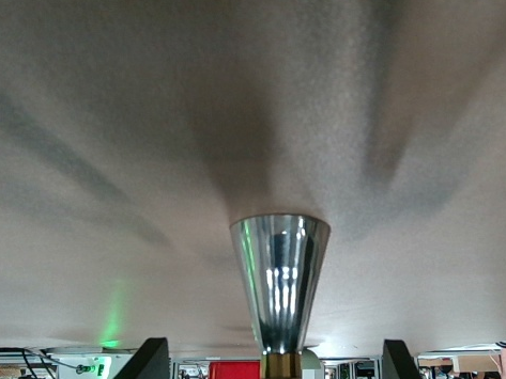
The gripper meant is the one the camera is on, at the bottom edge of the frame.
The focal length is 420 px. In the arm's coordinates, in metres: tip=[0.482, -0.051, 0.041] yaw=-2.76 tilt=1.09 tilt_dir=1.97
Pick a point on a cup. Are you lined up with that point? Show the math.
Cup: at (279, 271)
Where the gripper would land if lowered vertically: (273, 242)
Gap right in the image ≈ 0.004 m
Gap up in the image ≈ 0.025 m, after correcting for the viewing angle (in raw pixels, the point is below the landing spot)
Image right, in the arm's axes = (cos(yaw), sin(yaw)) = (cos(-2.76), sin(-2.76)) = (-0.928, -0.372)
Image up, in the arm's axes = (-sin(yaw), cos(yaw)) = (0.372, -0.928)
Move = gap right × image right + gap up × image up = 0.004 × (-0.928, -0.372) + 0.025 × (0.372, -0.928) = (0.006, -0.025) m
New position = tip + move = (0.482, -0.051) + (0.006, -0.025) = (0.488, -0.076) m
Length of the move = √(0.006² + (-0.025)²) = 0.026 m
Lined up (within 0.02 m)? 0.026 ≥ 0.02, so no
